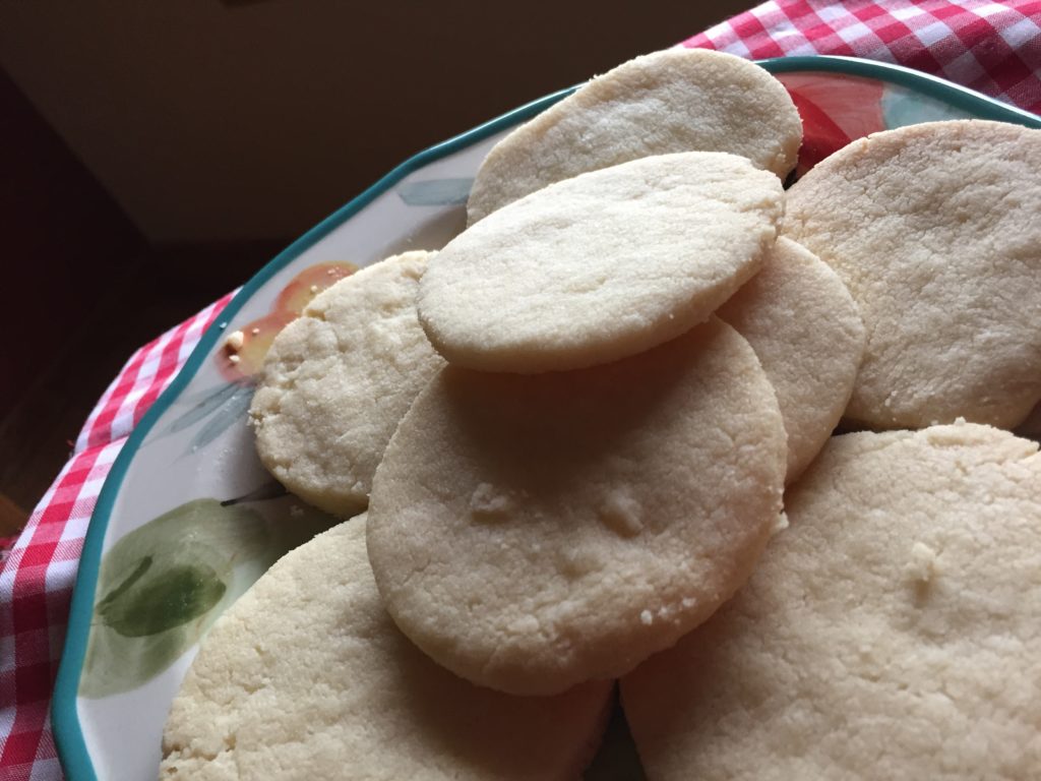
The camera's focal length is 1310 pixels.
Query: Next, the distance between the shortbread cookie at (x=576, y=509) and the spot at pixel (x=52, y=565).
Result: I'd say 5 inches.
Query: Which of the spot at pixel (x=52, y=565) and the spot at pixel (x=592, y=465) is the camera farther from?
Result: That's the spot at pixel (x=52, y=565).
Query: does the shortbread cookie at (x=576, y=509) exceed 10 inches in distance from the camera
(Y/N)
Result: N.
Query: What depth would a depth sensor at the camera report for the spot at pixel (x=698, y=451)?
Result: It's roughly 7 inches from the lens.
